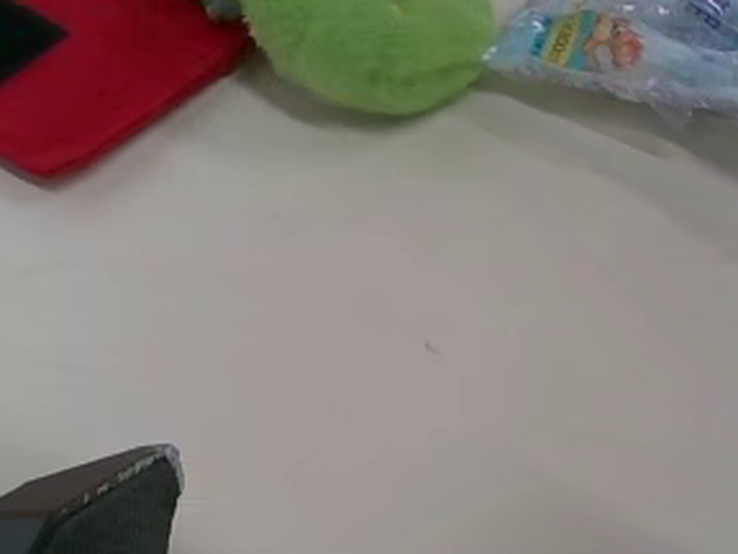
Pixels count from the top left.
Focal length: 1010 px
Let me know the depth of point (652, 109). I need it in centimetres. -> 20.1
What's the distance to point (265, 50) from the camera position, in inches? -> 7.6
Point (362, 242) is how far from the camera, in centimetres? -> 16.9
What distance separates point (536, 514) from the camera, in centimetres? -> 13.1
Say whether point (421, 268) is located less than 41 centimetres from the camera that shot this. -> yes
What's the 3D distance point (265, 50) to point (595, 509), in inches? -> 4.2
